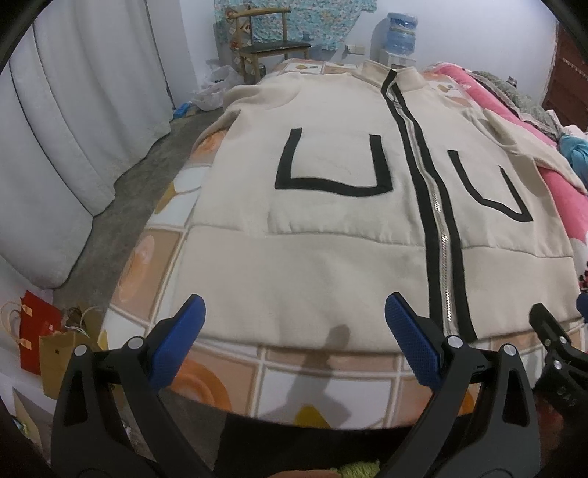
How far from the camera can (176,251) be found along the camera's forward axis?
193 millimetres

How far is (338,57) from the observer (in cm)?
152.2

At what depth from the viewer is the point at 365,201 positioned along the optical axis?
207 millimetres

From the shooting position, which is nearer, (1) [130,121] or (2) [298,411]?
(2) [298,411]

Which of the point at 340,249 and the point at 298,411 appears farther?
the point at 340,249

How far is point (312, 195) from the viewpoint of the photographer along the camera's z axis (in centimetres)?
21.3

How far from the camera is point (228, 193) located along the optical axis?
0.716 ft

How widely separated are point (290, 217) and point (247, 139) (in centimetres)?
13.4

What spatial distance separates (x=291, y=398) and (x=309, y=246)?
4.64 inches

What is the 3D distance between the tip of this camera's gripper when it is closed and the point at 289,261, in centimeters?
4.6

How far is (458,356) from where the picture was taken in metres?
0.053

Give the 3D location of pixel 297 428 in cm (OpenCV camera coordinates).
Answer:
(0.2, 13.7, 11.6)

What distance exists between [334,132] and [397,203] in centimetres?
13.5

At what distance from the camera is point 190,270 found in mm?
174

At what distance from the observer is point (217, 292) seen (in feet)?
0.533

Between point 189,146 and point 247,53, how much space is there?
0.704 meters

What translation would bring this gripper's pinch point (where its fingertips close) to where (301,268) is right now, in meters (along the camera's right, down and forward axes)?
(0.005, -0.009, 0.040)

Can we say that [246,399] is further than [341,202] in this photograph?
No

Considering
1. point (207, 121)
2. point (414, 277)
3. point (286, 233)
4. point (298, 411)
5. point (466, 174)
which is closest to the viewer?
point (298, 411)

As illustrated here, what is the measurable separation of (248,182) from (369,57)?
2132mm

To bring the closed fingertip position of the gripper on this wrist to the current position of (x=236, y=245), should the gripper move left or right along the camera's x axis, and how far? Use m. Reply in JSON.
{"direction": "left", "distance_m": 0.049}

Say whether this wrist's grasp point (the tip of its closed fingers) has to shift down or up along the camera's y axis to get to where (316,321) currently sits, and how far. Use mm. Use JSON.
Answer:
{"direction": "down", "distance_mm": 25}

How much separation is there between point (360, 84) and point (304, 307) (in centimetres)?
44.3

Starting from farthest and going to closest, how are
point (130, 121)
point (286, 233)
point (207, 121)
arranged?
1. point (207, 121)
2. point (130, 121)
3. point (286, 233)

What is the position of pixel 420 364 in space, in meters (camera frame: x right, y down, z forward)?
(0.048, 0.050, 0.067)

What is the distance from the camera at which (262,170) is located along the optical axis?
234mm

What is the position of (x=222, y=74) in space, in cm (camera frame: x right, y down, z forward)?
(-58.5, -128.0, 141.5)
